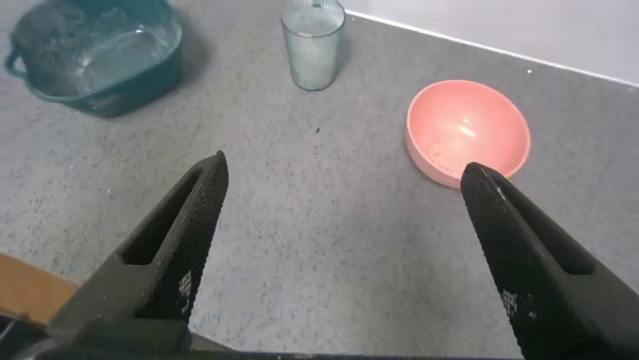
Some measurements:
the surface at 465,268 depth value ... 39.2 cm
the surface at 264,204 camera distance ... 42.5 cm
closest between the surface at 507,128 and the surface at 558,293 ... the surface at 558,293
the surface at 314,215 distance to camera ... 41.9 cm
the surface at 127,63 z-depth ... 51.8 cm
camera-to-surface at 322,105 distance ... 49.4 cm
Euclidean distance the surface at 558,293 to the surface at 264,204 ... 37.4 cm
